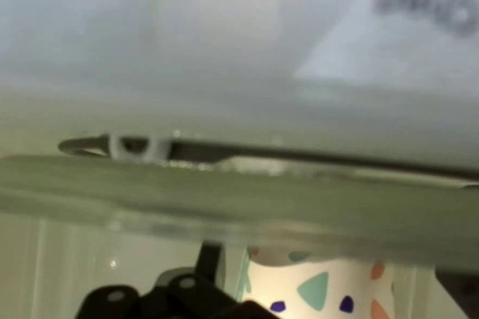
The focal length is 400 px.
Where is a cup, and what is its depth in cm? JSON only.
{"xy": [319, 297], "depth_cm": 14.3}
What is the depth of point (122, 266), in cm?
33.9
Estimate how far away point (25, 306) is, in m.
0.283
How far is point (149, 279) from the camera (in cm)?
33.9
